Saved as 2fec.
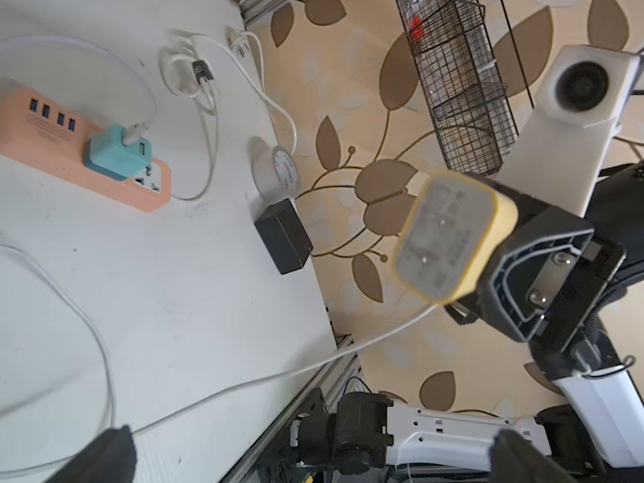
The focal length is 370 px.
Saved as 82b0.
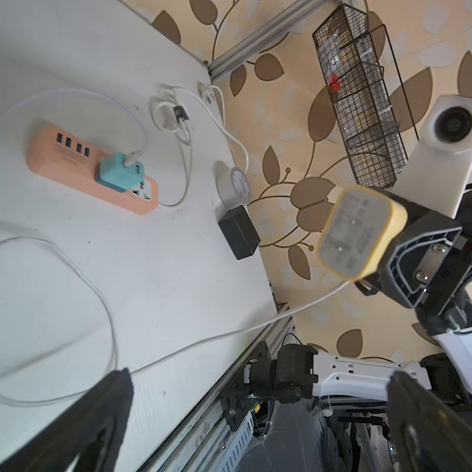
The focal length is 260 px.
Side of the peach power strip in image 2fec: left.
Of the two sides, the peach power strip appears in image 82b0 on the left.
